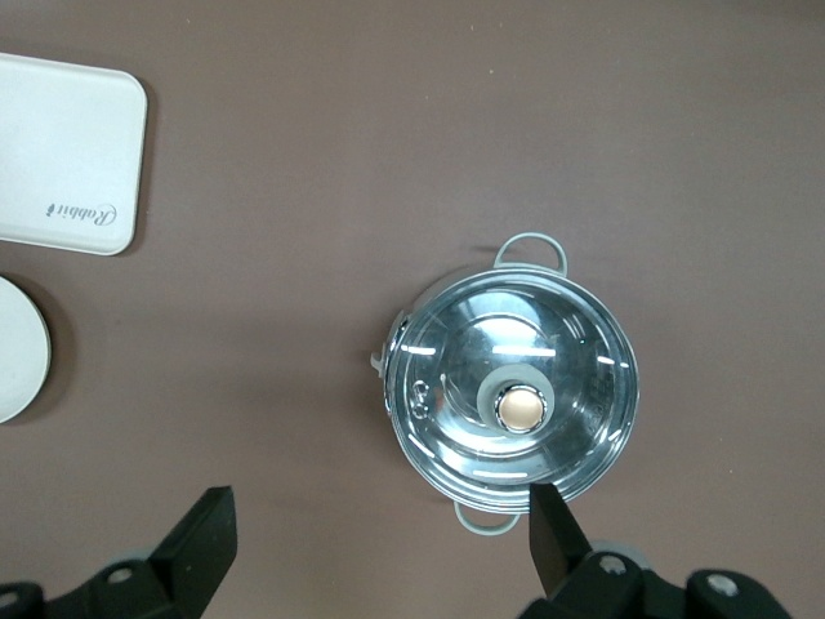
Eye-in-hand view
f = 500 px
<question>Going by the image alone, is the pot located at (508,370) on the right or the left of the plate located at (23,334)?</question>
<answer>right</answer>
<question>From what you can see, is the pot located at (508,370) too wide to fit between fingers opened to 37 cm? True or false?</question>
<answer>false</answer>
